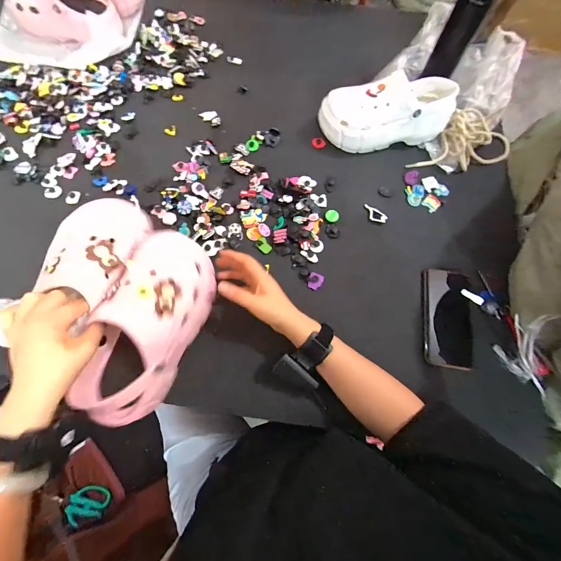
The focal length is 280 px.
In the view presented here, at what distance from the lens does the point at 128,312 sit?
1.097 feet

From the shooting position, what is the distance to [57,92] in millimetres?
589

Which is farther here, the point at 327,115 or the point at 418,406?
the point at 327,115

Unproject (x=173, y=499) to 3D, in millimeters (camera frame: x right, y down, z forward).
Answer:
(-206, 420, 537)

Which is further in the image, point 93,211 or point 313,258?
point 313,258

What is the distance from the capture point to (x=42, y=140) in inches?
21.84

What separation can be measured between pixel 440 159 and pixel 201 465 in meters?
0.753

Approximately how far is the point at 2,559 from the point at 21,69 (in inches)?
33.56

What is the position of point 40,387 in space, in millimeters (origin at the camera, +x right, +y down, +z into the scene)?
(-243, 108, 283)

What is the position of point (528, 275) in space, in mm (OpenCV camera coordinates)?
(388, -8, 437)

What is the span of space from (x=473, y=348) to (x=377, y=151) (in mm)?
414

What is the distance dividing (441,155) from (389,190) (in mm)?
133

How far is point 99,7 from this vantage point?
59.9 centimetres

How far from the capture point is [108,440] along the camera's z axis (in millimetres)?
684

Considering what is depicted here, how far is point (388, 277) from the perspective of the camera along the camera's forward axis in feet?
1.622

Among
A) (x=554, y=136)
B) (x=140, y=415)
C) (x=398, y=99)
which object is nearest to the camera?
(x=140, y=415)

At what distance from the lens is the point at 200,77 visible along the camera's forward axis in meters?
0.629

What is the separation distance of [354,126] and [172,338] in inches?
19.01

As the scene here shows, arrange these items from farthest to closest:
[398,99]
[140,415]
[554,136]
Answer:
1. [554,136]
2. [398,99]
3. [140,415]

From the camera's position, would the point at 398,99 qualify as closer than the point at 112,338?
No

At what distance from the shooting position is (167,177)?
543 mm

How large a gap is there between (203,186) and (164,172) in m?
0.091

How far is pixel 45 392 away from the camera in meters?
0.286
